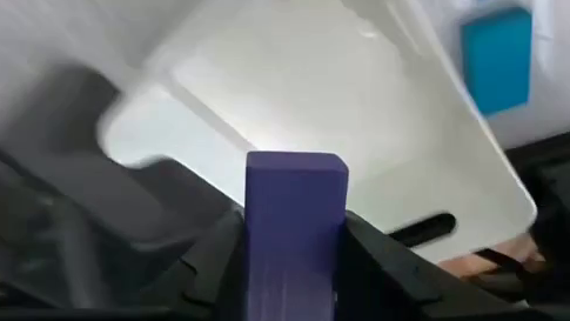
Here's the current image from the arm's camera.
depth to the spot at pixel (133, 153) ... 7.1 inches
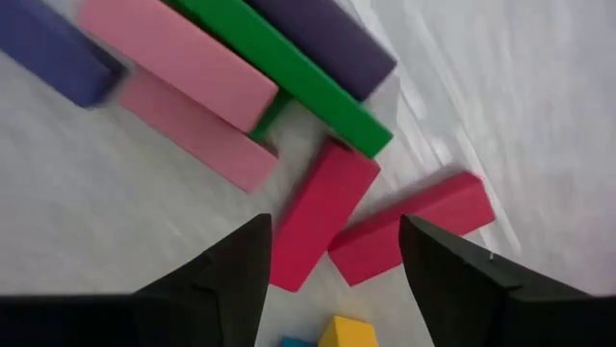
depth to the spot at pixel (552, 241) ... 7.7 inches
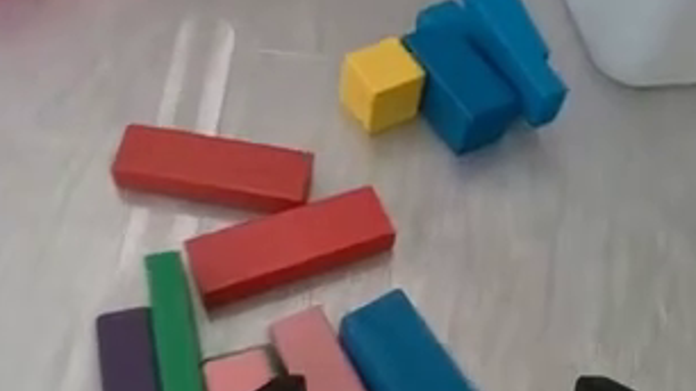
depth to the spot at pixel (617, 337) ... 12.7 inches
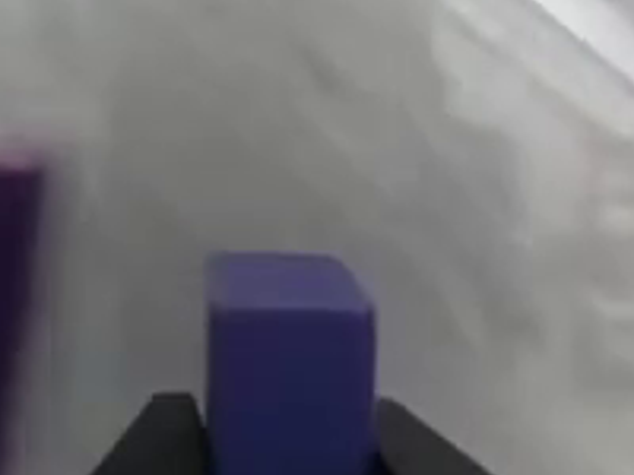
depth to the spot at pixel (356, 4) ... 4.9 inches
